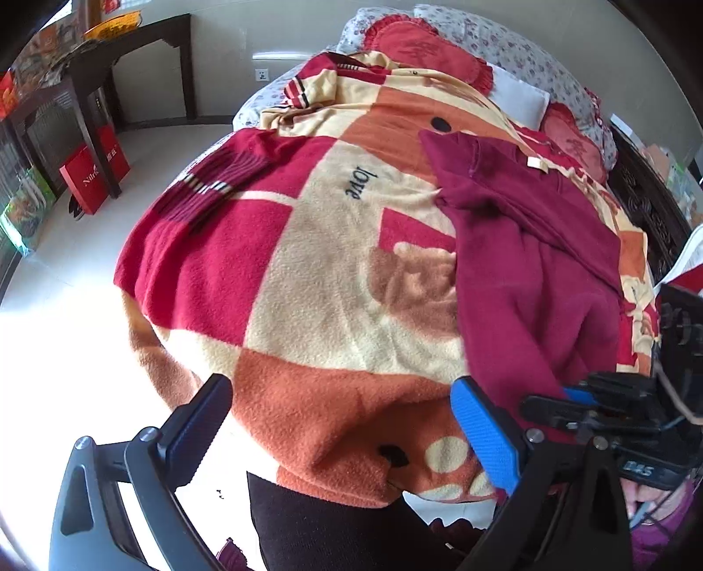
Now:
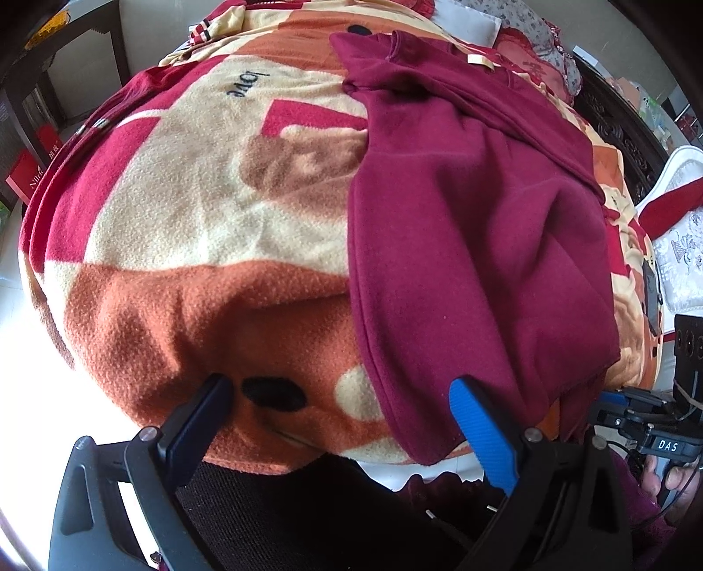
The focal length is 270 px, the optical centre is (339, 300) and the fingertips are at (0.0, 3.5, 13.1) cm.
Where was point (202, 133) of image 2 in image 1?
[332, 235]
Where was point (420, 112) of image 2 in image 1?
[494, 234]
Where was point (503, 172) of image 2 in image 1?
[551, 289]
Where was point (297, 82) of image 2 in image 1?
[400, 189]
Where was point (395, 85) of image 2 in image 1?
[476, 205]
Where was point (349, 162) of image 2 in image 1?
[445, 286]
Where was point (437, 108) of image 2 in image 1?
[506, 229]
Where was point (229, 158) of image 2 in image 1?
[357, 268]
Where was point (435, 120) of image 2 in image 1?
[505, 244]
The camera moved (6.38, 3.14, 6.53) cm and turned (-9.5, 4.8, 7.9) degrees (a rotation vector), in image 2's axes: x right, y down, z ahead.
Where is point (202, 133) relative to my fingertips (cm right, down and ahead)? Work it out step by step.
Match in image 1: (332, 235)
Lens distortion: too large to triangulate
Estimated depth ≈ 14.8 cm
Right of the camera ≈ -9.8 cm
Down from the camera ≈ -12.0 cm
From the fingertips = (right, down, depth) − fingertips = (-9.8, -12.0, 14.8) − (0.0, 3.5, 13.1) = (-9.8, -15.5, 1.7) cm
Between the fingers? no
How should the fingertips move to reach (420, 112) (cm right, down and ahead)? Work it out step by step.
Match in image 1: (494, 234)
Lens distortion: too large to triangulate
Estimated depth ≈ 19.0 cm
Right of the camera ≈ 7.2 cm
Down from the camera ≈ -16.8 cm
From the fingertips = (right, down, depth) − fingertips = (7.2, -16.8, 19.0) − (0.0, 3.5, 13.1) = (7.2, -20.3, 5.9) cm
Between the fingers? no
